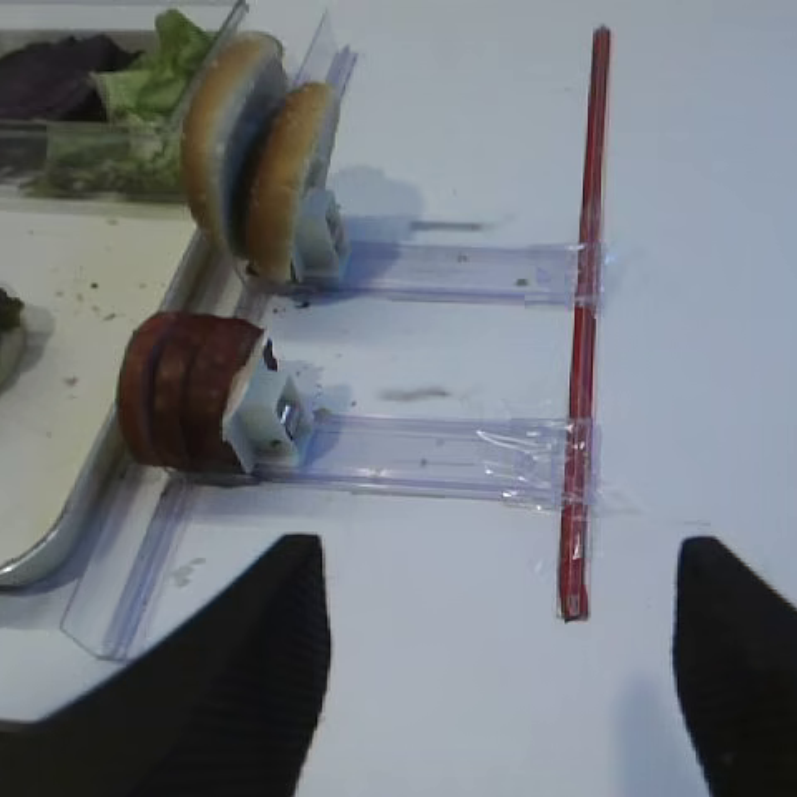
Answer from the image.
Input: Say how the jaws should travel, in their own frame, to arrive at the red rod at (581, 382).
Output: Right by 0.038 m, down by 0.066 m and forward by 0.243 m
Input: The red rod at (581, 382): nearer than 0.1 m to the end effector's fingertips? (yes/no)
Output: No
